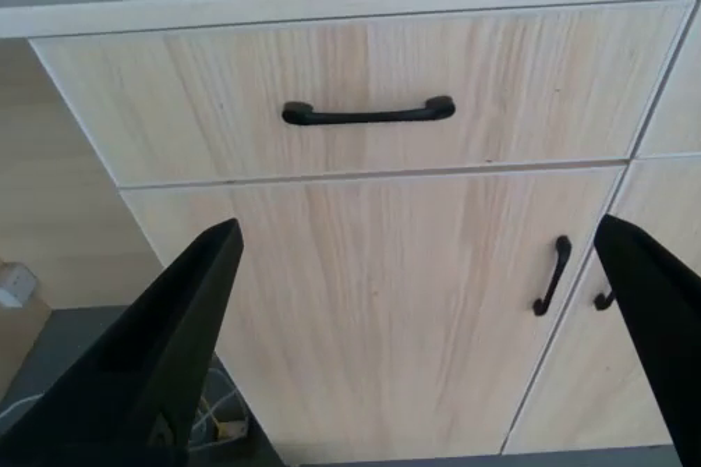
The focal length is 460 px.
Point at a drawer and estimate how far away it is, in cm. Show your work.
Location: (547, 71)
Opposite edges: (75, 112), (658, 78)
Size in the image = sqrt((658 - 75)**2 + (112 - 78)**2) = 584 px
True size ~ 47.5 cm
Distance from the camera = focal length * true size / size in the image = 460 * 47.5 / 584 = 37.4 cm
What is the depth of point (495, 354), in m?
0.719
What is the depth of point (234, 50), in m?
0.327
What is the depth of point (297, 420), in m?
0.841
